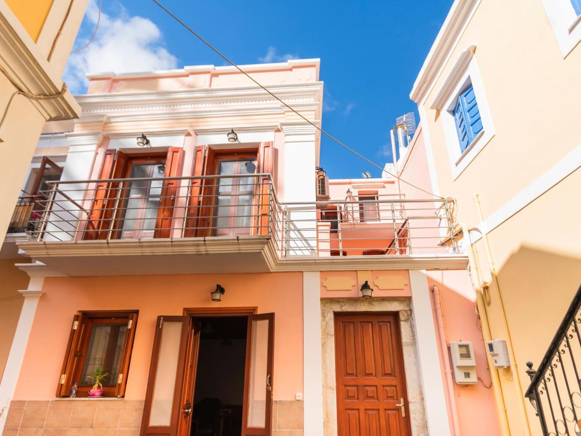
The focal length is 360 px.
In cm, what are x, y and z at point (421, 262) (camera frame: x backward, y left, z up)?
(-560, -206, -70)

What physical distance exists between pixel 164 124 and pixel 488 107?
5914 mm

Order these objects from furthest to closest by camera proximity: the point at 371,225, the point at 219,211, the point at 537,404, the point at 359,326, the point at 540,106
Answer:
the point at 371,225 > the point at 219,211 > the point at 359,326 > the point at 540,106 > the point at 537,404

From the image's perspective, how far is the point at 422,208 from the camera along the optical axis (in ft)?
22.5

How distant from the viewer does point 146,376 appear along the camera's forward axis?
540cm

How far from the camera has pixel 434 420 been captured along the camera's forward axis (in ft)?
15.6

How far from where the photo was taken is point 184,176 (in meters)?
5.59

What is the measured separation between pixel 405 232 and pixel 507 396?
15.5 feet

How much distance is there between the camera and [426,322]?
207 inches

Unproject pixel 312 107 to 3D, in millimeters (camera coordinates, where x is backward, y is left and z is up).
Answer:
(-7064, -435, 2181)

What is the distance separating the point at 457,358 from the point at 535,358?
1.00 meters

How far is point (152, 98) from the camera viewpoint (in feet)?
24.4

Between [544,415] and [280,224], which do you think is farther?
[280,224]

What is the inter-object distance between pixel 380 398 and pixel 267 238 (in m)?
2.85

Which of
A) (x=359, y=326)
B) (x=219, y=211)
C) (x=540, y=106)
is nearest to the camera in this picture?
(x=540, y=106)

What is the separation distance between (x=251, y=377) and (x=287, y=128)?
4.46 meters

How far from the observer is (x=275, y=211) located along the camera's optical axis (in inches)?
237

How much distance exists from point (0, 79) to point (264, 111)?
15.7 feet

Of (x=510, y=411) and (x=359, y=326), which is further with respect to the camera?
(x=359, y=326)

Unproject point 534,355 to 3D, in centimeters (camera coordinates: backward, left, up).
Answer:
(-421, -291, -164)

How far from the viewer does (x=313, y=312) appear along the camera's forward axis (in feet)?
18.0

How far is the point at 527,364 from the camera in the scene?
3597 millimetres

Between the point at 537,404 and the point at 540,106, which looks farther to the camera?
the point at 540,106
